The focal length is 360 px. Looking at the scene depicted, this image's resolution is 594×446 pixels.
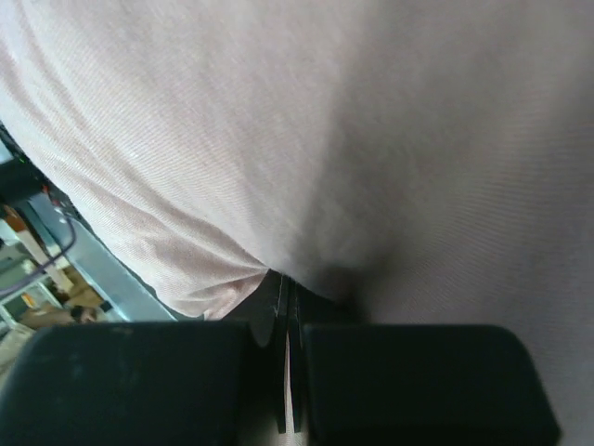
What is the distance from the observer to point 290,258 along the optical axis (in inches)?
5.00

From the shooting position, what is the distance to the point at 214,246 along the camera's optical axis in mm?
142

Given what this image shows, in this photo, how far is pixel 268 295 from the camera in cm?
10.0

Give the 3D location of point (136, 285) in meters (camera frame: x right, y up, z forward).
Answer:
(-0.249, -0.097, 0.557)

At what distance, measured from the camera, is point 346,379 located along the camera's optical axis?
0.104 feet

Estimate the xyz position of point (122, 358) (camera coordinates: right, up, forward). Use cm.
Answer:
(-1.6, -1.2, 3.3)

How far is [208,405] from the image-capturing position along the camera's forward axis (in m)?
0.031

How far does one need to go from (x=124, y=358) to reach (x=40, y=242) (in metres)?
1.060

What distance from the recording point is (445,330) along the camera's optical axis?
3.5 cm

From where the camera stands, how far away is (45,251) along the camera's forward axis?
3.000 feet

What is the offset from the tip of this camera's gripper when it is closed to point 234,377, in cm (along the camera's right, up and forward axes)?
(-0.4, 0.3, -11.4)

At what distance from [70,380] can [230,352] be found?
0.014 meters

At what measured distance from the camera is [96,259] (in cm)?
67.7

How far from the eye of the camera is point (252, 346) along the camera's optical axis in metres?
0.043

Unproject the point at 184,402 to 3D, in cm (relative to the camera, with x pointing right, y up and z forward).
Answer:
(-1.0, -1.5, 3.0)

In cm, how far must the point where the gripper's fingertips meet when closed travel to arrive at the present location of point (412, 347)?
11.7

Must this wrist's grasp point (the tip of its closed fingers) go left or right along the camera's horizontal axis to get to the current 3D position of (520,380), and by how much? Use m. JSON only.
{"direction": "right", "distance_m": 0.022}

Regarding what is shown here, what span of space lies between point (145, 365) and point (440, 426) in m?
0.026
